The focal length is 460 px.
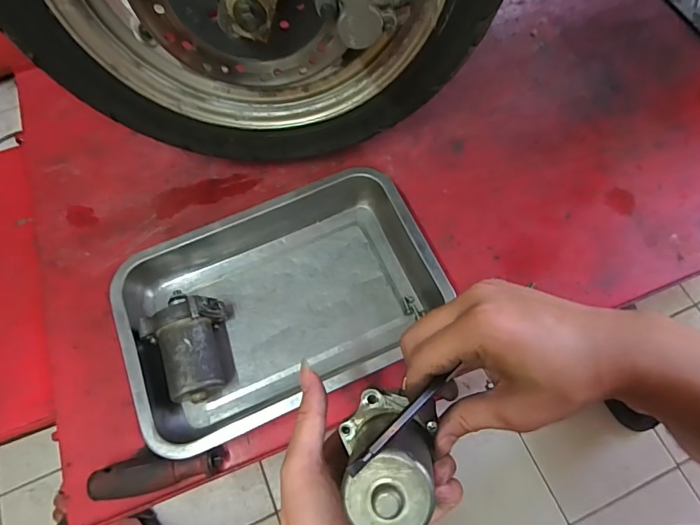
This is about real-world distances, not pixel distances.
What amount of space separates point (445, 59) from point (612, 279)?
0.289 meters

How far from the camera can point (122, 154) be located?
0.575 m

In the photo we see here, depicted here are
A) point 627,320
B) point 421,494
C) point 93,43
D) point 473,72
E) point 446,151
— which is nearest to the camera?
point 421,494

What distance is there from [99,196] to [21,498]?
0.539 m

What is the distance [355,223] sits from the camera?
52.2 centimetres

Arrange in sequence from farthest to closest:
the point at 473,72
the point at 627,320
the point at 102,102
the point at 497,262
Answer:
the point at 473,72
the point at 497,262
the point at 102,102
the point at 627,320

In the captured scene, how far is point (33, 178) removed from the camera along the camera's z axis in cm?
57.1

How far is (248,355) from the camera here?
1.545ft

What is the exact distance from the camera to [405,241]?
474 millimetres

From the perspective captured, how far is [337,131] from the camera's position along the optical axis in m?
0.503

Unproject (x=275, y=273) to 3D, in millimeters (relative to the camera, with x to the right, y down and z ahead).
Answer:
(-82, 12, 506)

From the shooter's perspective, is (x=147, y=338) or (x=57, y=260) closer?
(x=147, y=338)

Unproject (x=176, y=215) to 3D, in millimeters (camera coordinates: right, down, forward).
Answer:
(-204, -56, 545)

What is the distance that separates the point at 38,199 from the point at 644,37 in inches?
31.64

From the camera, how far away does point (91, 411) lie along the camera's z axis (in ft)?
1.511

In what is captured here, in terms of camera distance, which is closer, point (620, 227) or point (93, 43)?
point (93, 43)

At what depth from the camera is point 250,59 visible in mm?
403

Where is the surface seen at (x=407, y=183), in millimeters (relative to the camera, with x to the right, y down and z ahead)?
(69, -96, 548)

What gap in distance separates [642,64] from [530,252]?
311mm

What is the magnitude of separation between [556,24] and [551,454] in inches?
25.16

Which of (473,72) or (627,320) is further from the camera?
(473,72)

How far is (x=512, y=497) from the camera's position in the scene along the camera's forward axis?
2.293 feet

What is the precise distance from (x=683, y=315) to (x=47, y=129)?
1023 mm
